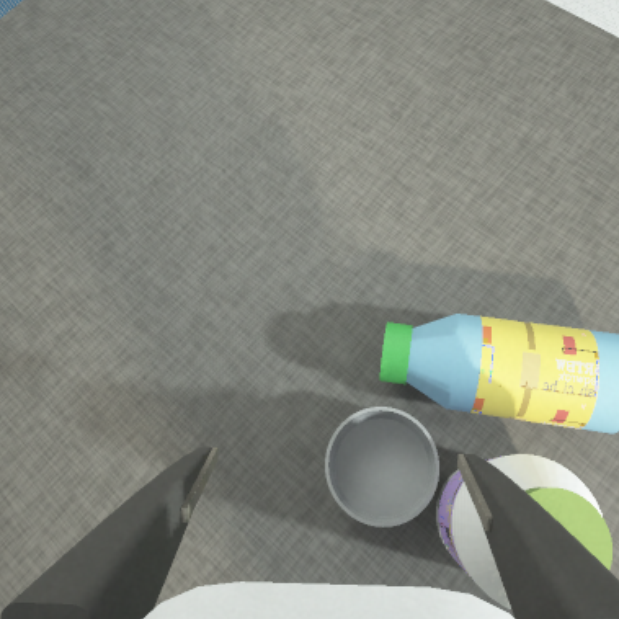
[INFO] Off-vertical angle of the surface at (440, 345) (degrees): 63
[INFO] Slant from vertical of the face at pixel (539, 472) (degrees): 31
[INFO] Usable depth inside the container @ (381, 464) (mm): 23
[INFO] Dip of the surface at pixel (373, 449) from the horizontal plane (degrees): 0
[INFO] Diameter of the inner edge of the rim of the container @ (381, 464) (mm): 51
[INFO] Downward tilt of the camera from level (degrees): 71
